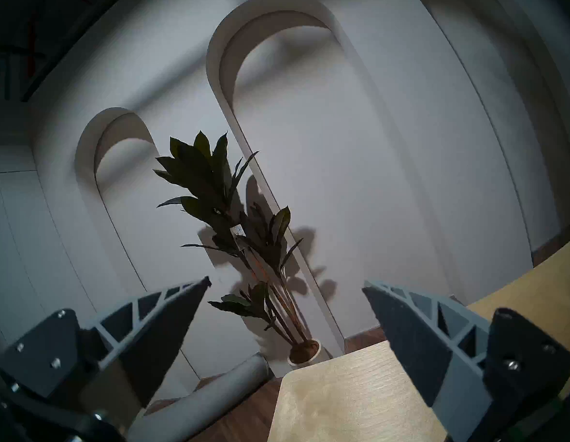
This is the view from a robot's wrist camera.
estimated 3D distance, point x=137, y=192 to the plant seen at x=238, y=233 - 1.03 meters
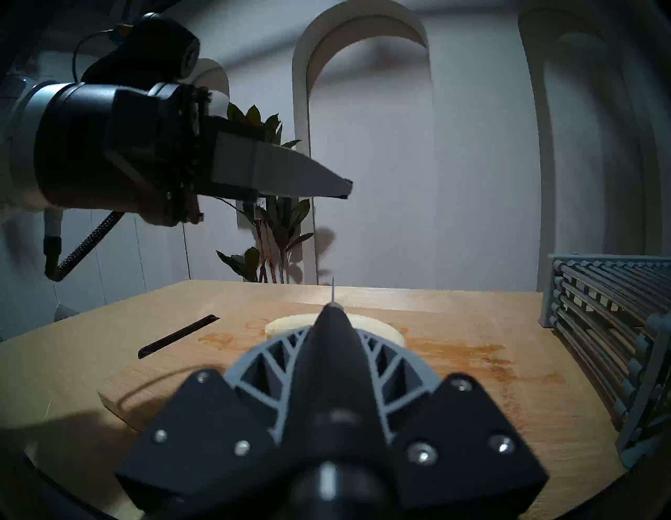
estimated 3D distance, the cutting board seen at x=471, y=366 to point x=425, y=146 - 1.50 meters
